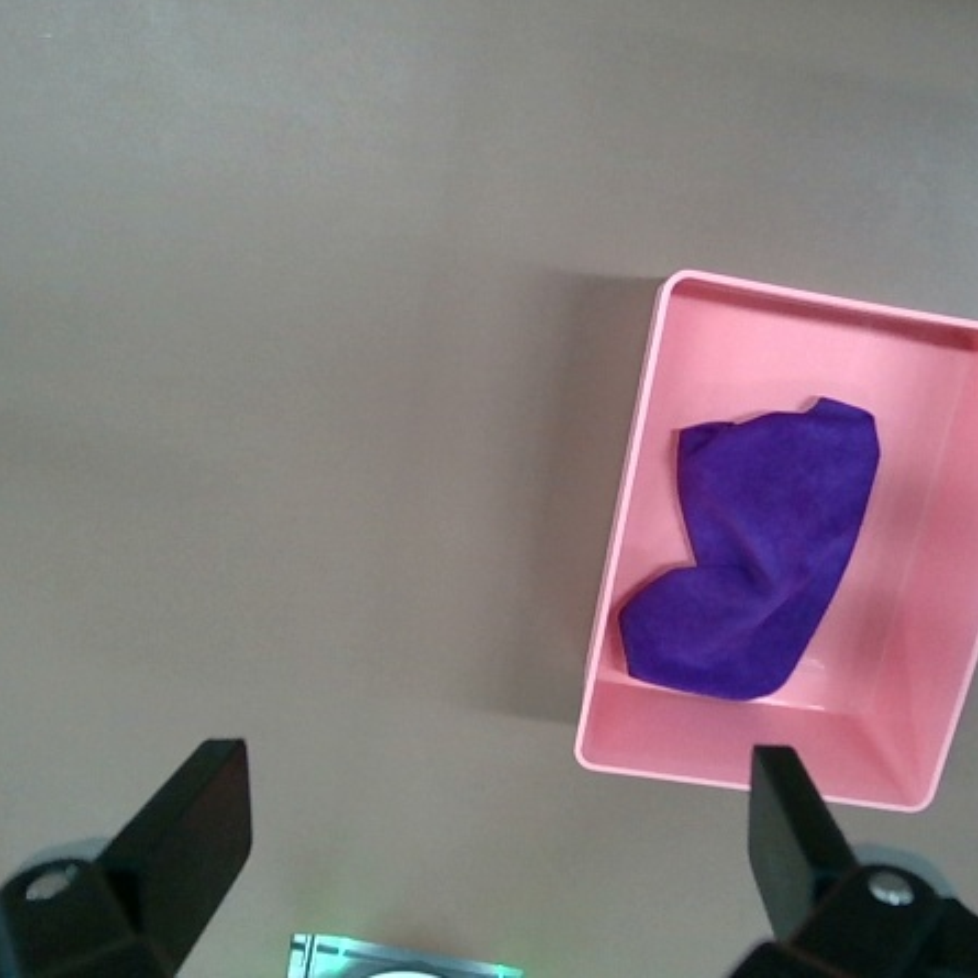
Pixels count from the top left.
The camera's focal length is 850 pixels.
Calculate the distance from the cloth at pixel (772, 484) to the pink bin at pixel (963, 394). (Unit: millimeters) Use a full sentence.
The pink bin at pixel (963, 394) lies at a distance from the cloth at pixel (772, 484) of about 147 millimeters.
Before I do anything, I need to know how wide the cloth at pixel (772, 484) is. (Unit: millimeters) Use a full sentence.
A gripper closing on the cloth at pixel (772, 484) needs an opening of about 116 millimeters.
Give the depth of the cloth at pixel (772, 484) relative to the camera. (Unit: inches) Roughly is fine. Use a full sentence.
Seen from the camera, the cloth at pixel (772, 484) lies at a depth of 23 inches.
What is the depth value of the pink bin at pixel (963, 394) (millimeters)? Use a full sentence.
The distance between the lens and the pink bin at pixel (963, 394) is 579 millimeters.
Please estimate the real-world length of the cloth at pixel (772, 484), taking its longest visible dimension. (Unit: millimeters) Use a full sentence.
Tip to tip, the cloth at pixel (772, 484) measures about 217 millimeters.
